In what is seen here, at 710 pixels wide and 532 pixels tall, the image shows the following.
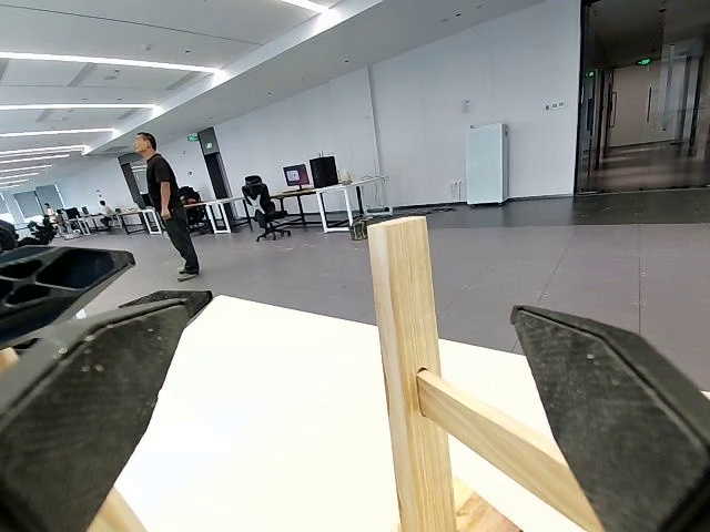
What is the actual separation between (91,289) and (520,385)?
0.404 m

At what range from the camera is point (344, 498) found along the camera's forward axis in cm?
27.9

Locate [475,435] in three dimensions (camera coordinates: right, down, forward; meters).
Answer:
(0.049, 0.060, 0.136)

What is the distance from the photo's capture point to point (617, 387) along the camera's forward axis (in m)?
0.060

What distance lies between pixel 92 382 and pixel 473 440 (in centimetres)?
13.1

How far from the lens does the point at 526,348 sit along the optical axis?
0.297 feet

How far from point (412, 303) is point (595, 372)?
10.2 cm

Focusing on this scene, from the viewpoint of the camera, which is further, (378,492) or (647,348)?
(378,492)

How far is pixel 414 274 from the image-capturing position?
16.6cm

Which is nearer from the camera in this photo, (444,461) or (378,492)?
(444,461)

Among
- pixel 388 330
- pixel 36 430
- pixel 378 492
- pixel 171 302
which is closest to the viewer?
pixel 36 430

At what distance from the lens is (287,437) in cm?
36.3

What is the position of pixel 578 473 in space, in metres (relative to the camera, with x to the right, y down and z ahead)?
(0.047, 0.040, 0.071)

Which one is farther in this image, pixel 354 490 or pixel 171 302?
pixel 354 490

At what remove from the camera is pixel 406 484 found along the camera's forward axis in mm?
174

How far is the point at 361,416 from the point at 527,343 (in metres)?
0.317

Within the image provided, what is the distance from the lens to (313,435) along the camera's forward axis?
1.183 feet

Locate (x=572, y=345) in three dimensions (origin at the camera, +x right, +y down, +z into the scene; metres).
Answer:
(0.047, 0.013, 0.072)

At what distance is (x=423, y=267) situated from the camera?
0.169 meters

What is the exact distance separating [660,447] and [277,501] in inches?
12.20

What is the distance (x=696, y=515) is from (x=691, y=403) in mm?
15

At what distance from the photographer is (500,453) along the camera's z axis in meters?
0.127

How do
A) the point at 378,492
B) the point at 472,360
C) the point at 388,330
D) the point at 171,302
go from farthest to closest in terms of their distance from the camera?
1. the point at 472,360
2. the point at 378,492
3. the point at 388,330
4. the point at 171,302
